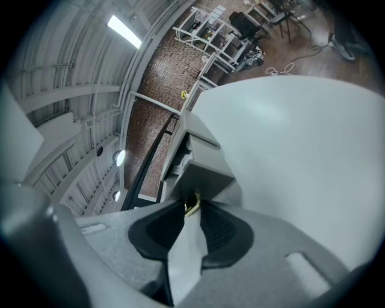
how much further is the spot at (131, 113) than the drawer located at (200, 174) from the cam
A: 8.22 meters
B: 2.32 meters
C: 4.37 meters
-> B
how much further is the spot at (148, 174) than the spot at (165, 118) from the cam
A: 2.30 meters
B: 1.07 meters
-> B
how much further is the spot at (146, 148) than the spot at (180, 98) from the cam
A: 0.35 meters
B: 0.68 meters
-> B
how much further is the spot at (126, 164) than the spot at (130, 91) from the cam
A: 2.16 meters
B: 1.37 meters
C: 0.88 meters
D: 0.56 meters
-> B
Roughly how far is the spot at (130, 91) from the spot at (180, 98) in the actual scene?
A: 1.50 meters
B: 2.14 meters
-> A
